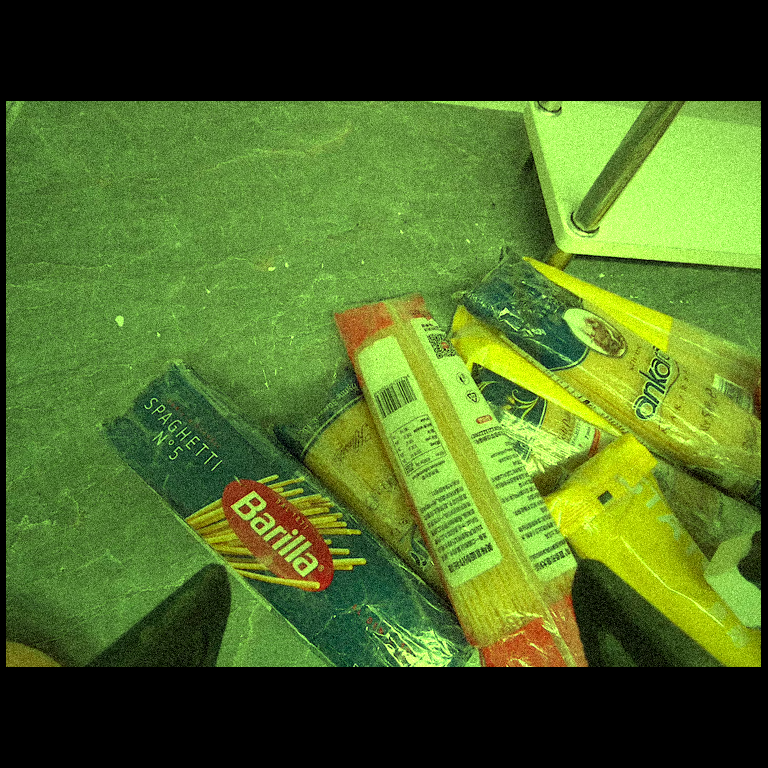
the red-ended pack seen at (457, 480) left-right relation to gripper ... Right
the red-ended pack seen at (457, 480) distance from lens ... 21.7cm
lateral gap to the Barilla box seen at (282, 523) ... Left by 7.2cm
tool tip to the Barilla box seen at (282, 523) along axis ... 9.6cm
